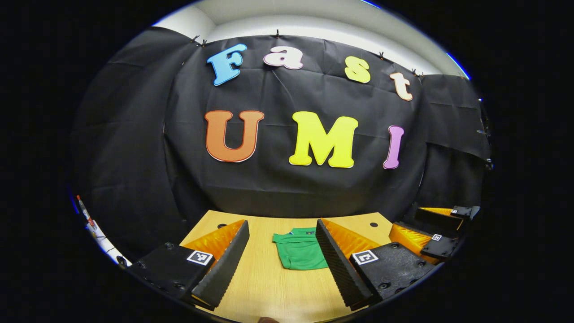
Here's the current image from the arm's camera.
- Checking: how far is pixel (274, 263) from my camera right now in millimeters?
= 398
- Checking: how far is pixel (389, 137) from my camera right now in millimeters?
= 655
- Checking: how far is pixel (197, 115) from my camera right now in millimeters?
= 581
